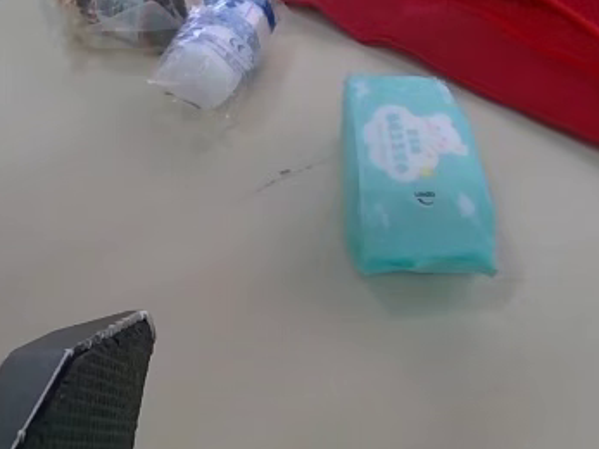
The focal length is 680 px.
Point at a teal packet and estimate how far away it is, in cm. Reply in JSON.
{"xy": [418, 202], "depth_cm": 20.7}
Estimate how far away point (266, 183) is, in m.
0.24
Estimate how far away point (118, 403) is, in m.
0.09
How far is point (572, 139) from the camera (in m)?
0.26
